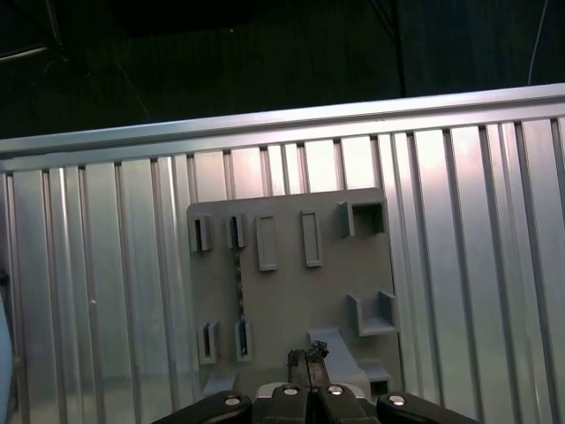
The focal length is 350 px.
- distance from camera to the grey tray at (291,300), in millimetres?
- 365 mm
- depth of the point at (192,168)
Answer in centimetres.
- 37.9 cm
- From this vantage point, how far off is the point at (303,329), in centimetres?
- 36.5 cm
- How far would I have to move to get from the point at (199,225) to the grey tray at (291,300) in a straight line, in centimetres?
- 12.2 cm
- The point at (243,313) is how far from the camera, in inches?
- 14.0 in
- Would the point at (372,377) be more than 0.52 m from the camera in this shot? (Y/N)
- N
